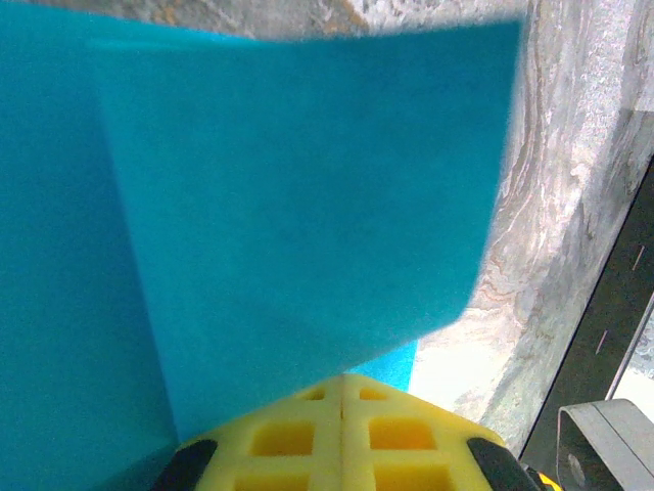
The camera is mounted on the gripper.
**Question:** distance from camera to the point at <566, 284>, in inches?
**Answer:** 10.3 in

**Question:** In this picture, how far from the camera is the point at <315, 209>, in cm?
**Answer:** 6.6 cm

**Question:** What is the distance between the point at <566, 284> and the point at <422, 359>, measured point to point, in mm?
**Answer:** 185 mm

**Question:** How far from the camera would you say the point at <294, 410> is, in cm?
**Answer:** 7.3 cm

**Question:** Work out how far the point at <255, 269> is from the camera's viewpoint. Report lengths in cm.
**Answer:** 6.3 cm

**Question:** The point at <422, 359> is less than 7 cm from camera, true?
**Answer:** No

